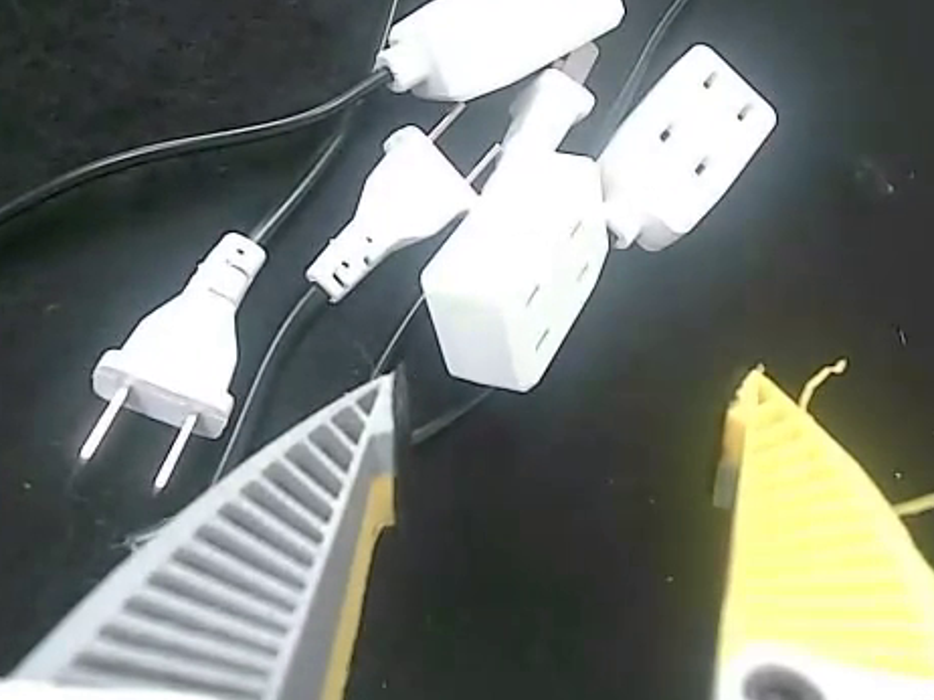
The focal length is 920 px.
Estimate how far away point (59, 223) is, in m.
0.17
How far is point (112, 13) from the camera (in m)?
0.19
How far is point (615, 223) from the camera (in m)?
0.22
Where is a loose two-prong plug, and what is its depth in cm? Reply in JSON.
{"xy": [176, 375], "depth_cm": 16.6}
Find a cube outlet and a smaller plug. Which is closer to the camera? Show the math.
Cube outlet: at (516, 284), depth ~ 17.4 cm
Smaller plug: at (389, 203), depth ~ 19.5 cm
Depths: 17.4 < 19.5
Answer: cube outlet
